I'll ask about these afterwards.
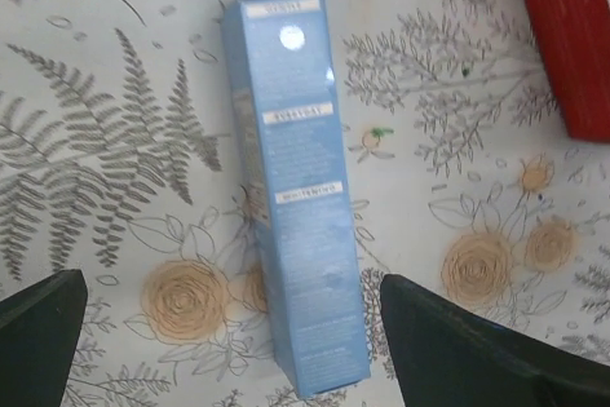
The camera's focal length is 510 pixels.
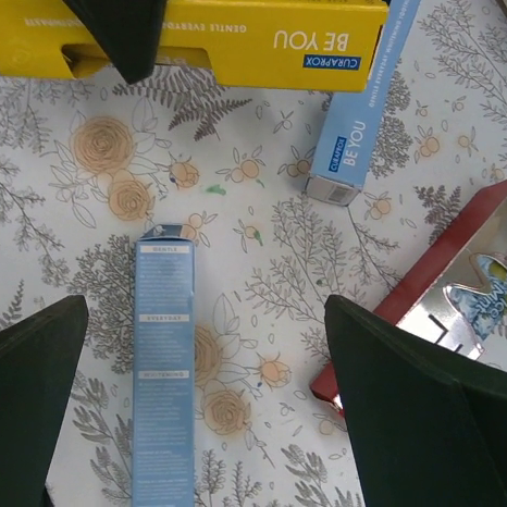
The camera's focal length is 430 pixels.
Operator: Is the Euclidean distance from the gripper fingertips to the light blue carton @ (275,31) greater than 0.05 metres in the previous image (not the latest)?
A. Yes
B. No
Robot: A
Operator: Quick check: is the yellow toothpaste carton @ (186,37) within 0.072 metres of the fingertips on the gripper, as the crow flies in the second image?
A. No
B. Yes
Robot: A
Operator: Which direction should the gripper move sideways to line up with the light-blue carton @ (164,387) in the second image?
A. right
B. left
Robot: B
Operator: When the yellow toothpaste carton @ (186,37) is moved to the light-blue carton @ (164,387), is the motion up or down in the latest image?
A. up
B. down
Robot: B
